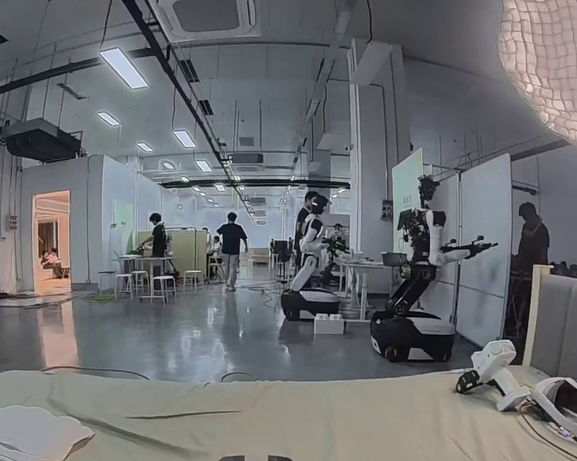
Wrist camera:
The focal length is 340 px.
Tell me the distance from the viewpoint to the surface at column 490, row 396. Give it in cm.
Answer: Roughly 78.3 cm from the viewpoint.
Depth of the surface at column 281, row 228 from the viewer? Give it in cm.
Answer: Roughly 712.9 cm from the viewpoint.
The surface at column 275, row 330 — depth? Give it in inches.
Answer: 136.2 in or so.
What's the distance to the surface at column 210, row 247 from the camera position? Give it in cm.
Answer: The camera is 664.7 cm from the surface at column 210, row 247.
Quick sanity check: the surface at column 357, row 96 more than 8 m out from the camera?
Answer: no
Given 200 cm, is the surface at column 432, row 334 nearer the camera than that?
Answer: no
